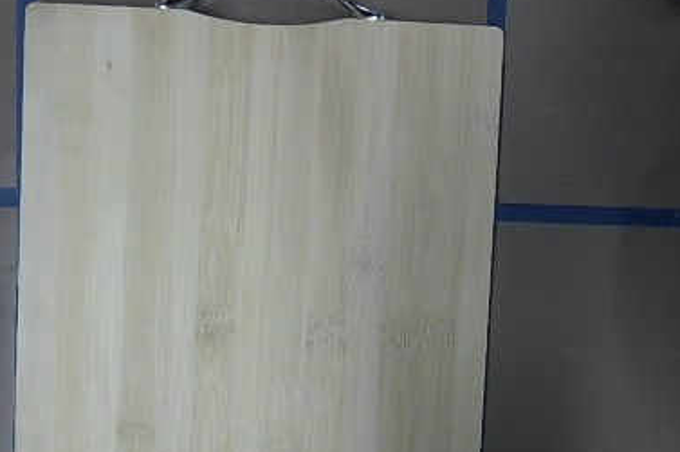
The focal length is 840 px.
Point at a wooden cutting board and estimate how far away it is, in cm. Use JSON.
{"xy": [258, 200], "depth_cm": 43.0}
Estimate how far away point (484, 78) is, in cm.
42.8
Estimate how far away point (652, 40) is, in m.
0.436
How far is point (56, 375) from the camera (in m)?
0.434
